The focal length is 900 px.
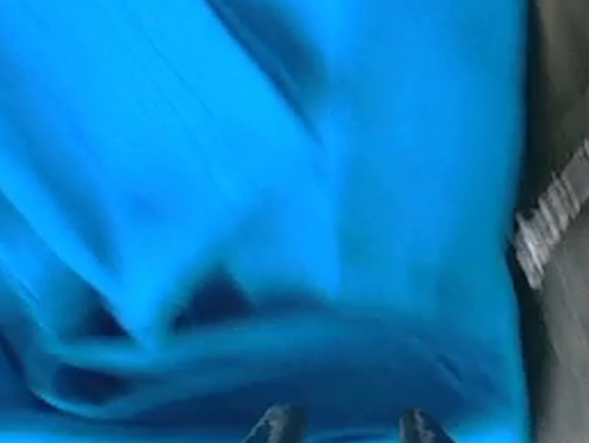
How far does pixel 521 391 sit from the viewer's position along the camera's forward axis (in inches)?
6.69

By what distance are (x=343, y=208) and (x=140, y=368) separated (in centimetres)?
6.3

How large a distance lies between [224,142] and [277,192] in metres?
0.013

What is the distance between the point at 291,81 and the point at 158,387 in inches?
3.11

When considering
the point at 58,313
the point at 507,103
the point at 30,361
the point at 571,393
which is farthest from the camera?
the point at 30,361

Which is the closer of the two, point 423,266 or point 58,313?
point 423,266

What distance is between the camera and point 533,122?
14.9 cm

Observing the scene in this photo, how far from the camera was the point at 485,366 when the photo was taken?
16.9 cm

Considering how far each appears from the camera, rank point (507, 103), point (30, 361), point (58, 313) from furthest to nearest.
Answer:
point (30, 361) > point (58, 313) > point (507, 103)

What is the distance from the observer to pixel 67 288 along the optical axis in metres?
0.189

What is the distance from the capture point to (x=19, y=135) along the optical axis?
0.571ft

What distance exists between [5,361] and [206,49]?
0.111 metres

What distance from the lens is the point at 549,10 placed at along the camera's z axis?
140 millimetres

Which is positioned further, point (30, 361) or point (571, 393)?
point (30, 361)

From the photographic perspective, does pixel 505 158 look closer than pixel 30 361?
Yes

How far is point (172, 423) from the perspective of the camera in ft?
0.665

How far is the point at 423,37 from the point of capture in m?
0.145

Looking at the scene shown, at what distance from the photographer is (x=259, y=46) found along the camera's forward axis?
6.03 inches

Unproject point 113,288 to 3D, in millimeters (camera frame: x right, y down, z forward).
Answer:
(-35, 13, 177)

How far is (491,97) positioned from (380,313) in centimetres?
4.6

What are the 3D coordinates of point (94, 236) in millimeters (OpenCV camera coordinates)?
(-38, 3, 175)

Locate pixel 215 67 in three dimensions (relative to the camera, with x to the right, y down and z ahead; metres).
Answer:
(-0.013, -0.026, 0.156)

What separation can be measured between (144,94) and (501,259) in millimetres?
70
